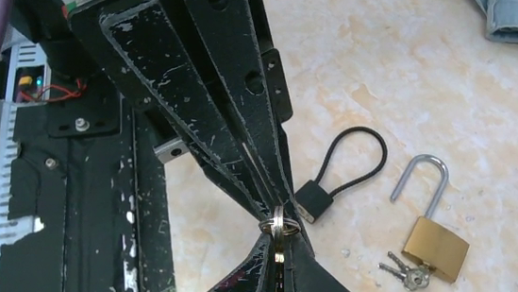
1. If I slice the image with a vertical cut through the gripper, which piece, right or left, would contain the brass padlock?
right
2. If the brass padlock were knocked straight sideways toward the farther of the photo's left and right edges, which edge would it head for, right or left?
left
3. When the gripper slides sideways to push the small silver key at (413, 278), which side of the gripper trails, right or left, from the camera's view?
left
